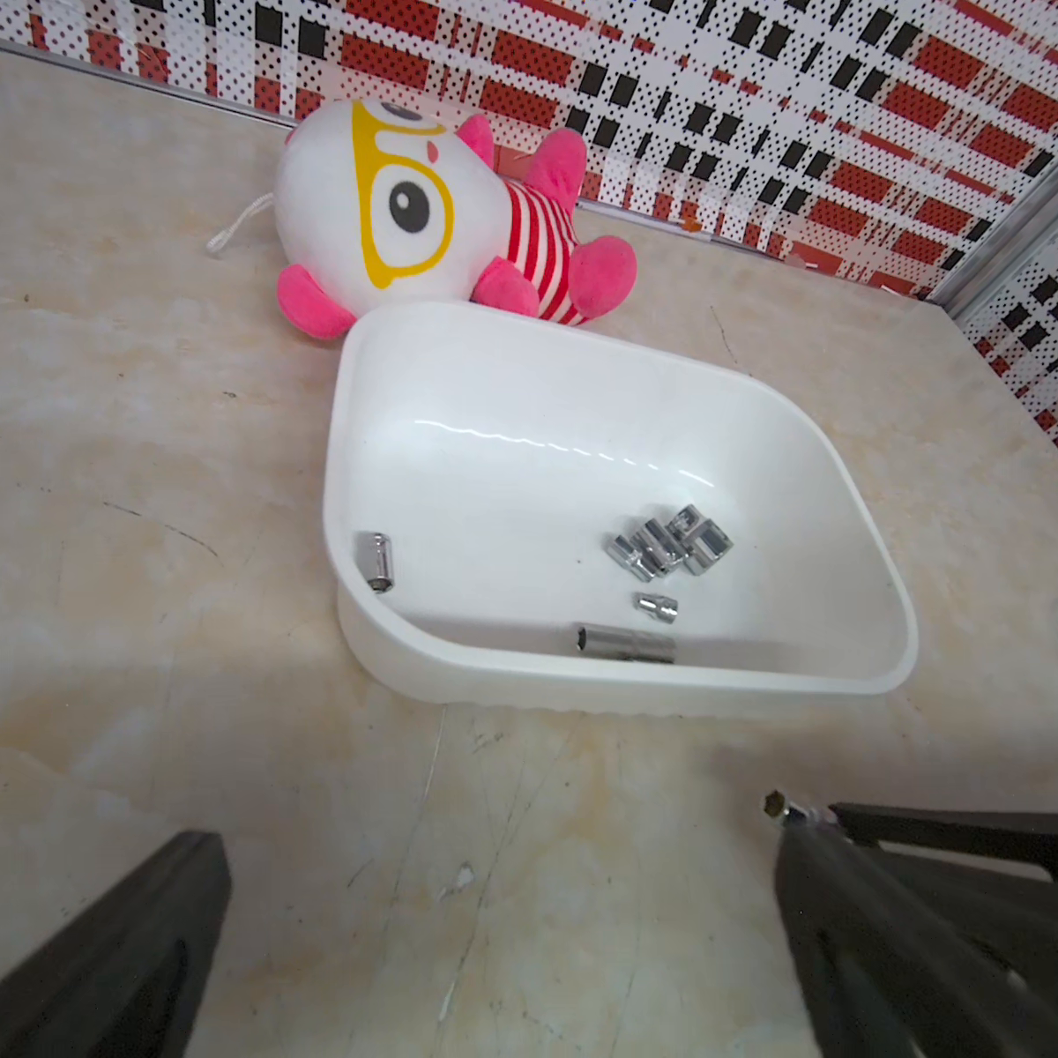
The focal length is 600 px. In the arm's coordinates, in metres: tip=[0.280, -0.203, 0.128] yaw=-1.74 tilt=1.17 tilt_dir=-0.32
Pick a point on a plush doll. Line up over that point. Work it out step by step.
Plush doll: at (405, 222)
Where the gripper would land: (373, 943)
Offset right in the picture ≈ -0.030 m (measured in the arm's xy plane; from this camera angle, the point appears right of the landing spot)
Offset up in the picture ≈ 0.265 m
Picture right, in the arm's axes = (cos(yaw), sin(yaw)) = (cos(-1.74), sin(-1.74)) = (-0.168, -0.986)
Picture up, in the arm's axes = (-sin(yaw), cos(yaw)) = (0.986, -0.168)
Move = offset right · picture right + offset up · picture up = -0.030 · (-0.168, -0.986) + 0.265 · (0.986, -0.168) = (0.266, -0.015) m
Goal = tip + move = (0.280, -0.203) + (0.266, -0.015) = (0.546, -0.218) m
Length of the move = √(0.266² + (-0.015)²) = 0.266 m
Lined up before the move (within 0.02 m)? 0.266 ≥ 0.02, so no
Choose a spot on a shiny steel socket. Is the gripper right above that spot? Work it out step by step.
Shiny steel socket: at (610, 641)
Where the gripper would land: (373, 943)
Offset right in the picture ≈ 0.090 m
Offset up in the picture ≈ 0.107 m
Picture right, in the arm's axes = (cos(yaw), sin(yaw)) = (cos(-1.74), sin(-1.74)) = (-0.168, -0.986)
Picture up, in the arm's axes = (-sin(yaw), cos(yaw)) = (0.986, -0.168)
Move = offset right · picture right + offset up · picture up = 0.090 · (-0.168, -0.986) + 0.107 · (0.986, -0.168) = (0.090, -0.107) m
Goal = tip + move = (0.280, -0.203) + (0.090, -0.107) = (0.370, -0.310) m
Length of the move = √(0.090² + (-0.107)²) = 0.140 m
Lined up (within 0.02 m)? 0.140 ≥ 0.02, so no
